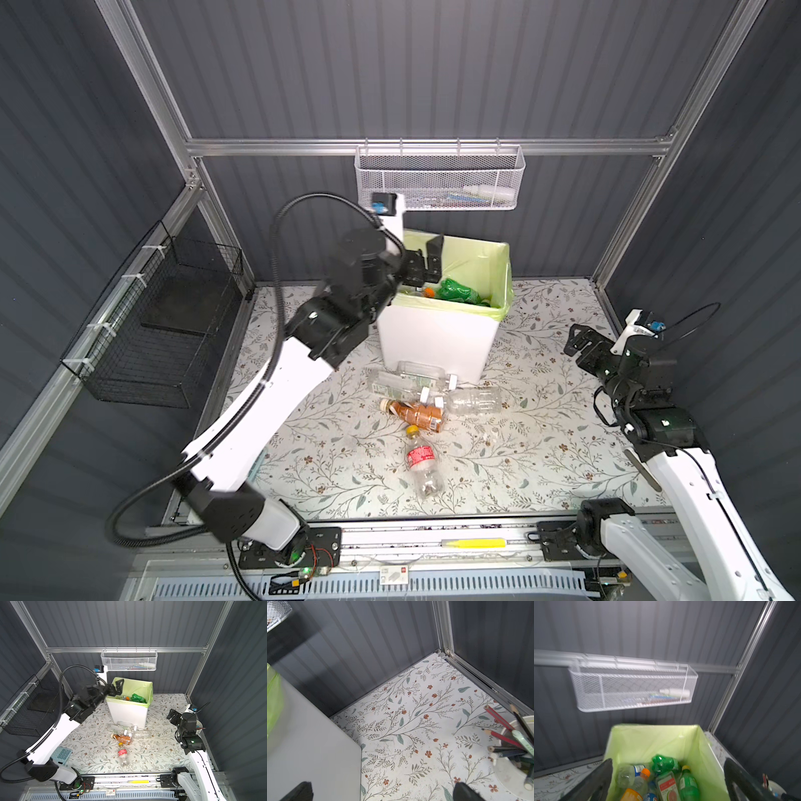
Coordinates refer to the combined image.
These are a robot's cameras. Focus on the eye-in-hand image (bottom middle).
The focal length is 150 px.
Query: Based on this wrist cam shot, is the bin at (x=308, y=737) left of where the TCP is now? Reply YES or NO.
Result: YES
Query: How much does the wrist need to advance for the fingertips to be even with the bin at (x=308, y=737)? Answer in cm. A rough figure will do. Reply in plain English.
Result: Along the tool axis, the bin at (x=308, y=737) sits beyond the tool tip by 17 cm.
